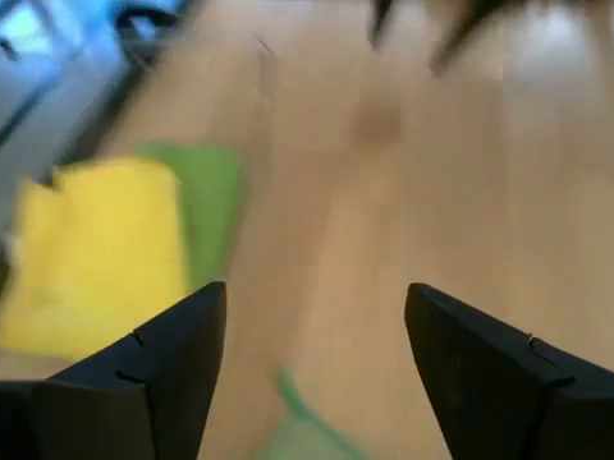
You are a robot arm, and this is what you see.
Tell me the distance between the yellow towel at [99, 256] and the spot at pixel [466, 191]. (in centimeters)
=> 29.2 cm
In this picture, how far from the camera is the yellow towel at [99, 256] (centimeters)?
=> 26.1 cm
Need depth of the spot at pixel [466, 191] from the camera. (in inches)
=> 14.2 in
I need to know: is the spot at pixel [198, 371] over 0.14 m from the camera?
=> no
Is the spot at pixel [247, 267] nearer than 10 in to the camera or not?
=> no
